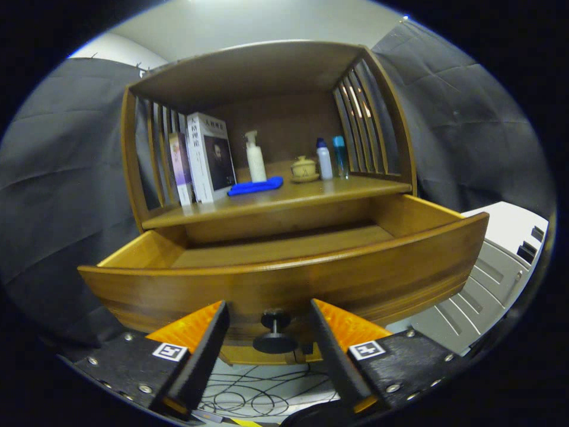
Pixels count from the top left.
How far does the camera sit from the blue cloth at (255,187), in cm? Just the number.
50.1
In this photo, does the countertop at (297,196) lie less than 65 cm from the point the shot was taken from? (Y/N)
Y
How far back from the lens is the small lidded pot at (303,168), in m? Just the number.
0.515
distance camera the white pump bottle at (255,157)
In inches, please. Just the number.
20.7
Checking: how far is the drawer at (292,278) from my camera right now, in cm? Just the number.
13.0
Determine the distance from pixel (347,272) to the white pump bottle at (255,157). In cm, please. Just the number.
47.5
